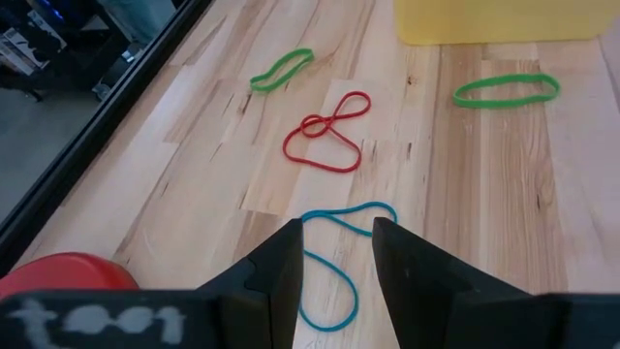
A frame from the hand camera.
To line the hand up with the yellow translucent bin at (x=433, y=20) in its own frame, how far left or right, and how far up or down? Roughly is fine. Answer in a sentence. Move the gripper 10 centimeters right and 9 centimeters up.
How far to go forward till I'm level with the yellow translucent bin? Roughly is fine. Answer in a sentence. The yellow translucent bin is 21 centimeters ahead.
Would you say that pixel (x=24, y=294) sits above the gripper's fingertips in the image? No.
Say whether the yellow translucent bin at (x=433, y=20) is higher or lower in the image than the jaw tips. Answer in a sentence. The yellow translucent bin at (x=433, y=20) is higher in the image.
